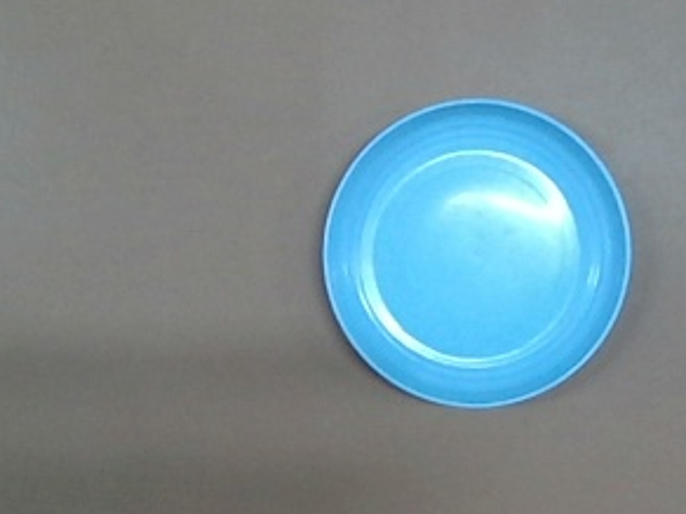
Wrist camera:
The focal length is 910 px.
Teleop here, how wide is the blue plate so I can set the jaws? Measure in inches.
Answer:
7.7
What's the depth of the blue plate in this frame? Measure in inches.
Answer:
23.6
